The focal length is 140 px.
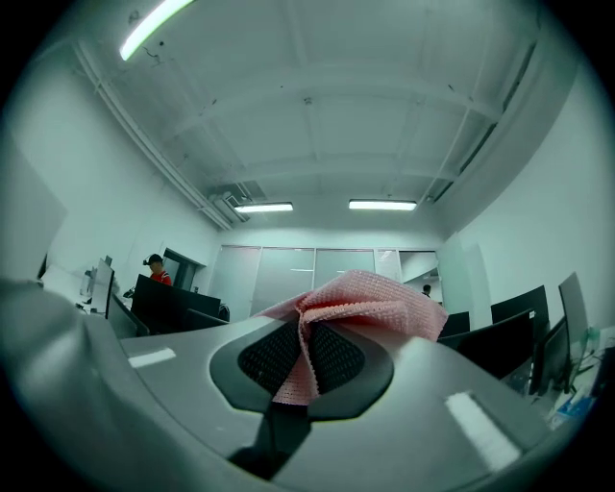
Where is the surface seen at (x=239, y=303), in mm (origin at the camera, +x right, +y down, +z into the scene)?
(-1364, 1258, 2605)

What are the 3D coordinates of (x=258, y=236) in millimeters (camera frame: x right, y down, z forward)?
(-1126, -82, 3226)

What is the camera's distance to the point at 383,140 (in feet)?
6.287

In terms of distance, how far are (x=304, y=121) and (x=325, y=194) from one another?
1.721 m

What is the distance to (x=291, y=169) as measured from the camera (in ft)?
8.112

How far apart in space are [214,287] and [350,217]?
11.123ft

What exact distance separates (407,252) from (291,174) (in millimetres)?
2763

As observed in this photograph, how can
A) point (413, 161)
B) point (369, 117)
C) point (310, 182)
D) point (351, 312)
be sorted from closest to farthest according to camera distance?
point (351, 312), point (369, 117), point (413, 161), point (310, 182)

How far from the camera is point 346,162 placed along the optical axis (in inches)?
91.31

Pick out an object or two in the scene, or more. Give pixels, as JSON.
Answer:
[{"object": "pink cloth", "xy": [364, 303]}]

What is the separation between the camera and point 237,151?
7.423 ft

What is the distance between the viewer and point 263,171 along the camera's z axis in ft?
8.427

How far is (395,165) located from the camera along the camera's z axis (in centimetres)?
217.1

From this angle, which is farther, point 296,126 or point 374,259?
point 374,259

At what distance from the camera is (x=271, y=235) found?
10.470 feet

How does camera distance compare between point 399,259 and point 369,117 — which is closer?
point 369,117

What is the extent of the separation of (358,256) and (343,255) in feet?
0.980

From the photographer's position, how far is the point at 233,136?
198.3 cm
